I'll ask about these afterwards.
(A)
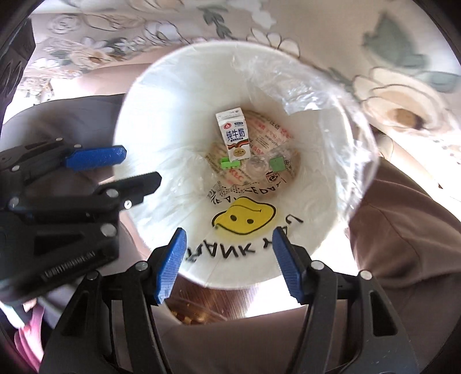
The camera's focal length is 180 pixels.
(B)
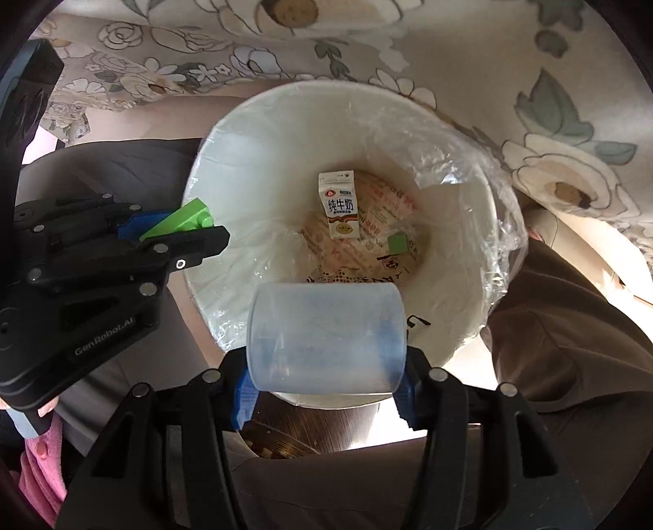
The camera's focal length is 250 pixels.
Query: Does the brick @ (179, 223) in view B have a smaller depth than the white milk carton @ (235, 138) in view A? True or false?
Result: True.
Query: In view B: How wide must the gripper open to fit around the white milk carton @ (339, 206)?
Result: 4.6 cm.
